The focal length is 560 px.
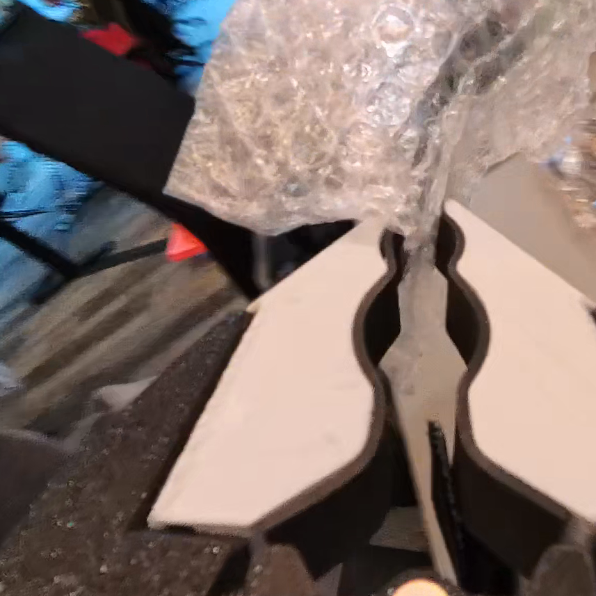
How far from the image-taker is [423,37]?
0.130 meters

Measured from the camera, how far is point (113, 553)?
69 mm

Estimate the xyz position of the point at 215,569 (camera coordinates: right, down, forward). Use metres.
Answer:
(-0.007, 0.028, 0.065)

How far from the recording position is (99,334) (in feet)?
8.649

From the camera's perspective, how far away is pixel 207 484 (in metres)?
0.074

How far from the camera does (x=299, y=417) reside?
0.079 meters

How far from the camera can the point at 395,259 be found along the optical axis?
0.112 m

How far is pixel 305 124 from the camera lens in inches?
5.42

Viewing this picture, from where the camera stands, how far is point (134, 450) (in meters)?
0.080

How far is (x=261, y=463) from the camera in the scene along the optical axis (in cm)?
7.4
